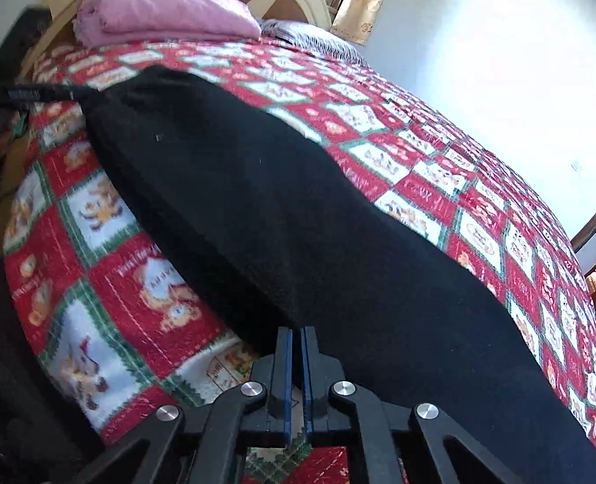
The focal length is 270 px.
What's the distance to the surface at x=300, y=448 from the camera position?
107 mm
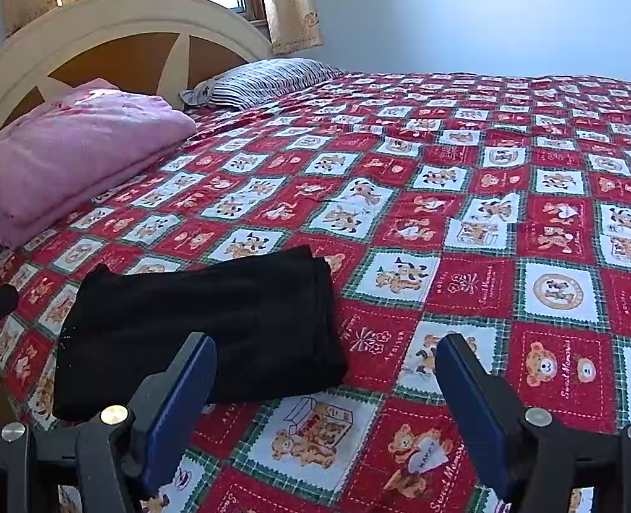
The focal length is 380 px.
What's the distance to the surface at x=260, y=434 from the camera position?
261 mm
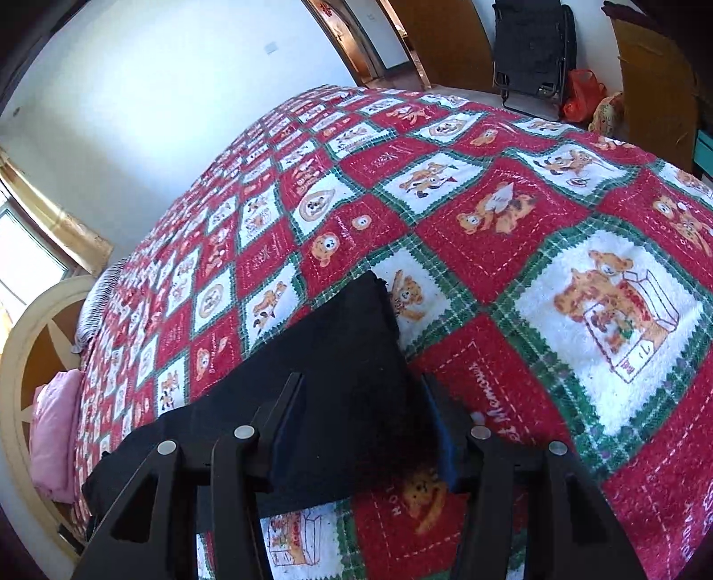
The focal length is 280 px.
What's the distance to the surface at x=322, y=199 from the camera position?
308 mm
